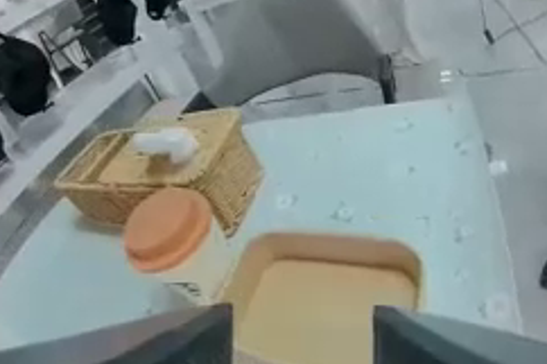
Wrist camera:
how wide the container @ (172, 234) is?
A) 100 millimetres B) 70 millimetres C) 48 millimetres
A
